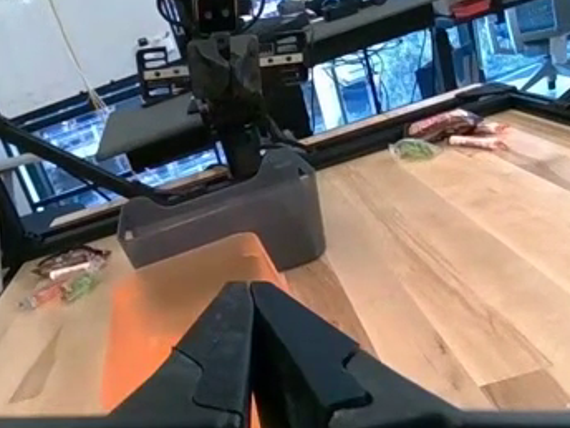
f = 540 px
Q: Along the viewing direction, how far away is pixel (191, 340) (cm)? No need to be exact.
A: 8 centimetres.
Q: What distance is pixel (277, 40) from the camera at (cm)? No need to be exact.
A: 58 centimetres.
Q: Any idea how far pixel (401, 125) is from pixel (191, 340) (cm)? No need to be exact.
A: 77 centimetres.
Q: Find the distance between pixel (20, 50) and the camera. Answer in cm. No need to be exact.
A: 294 centimetres.
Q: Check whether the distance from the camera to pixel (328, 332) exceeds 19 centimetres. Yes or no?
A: No.
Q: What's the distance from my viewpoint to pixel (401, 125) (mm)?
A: 816 millimetres.
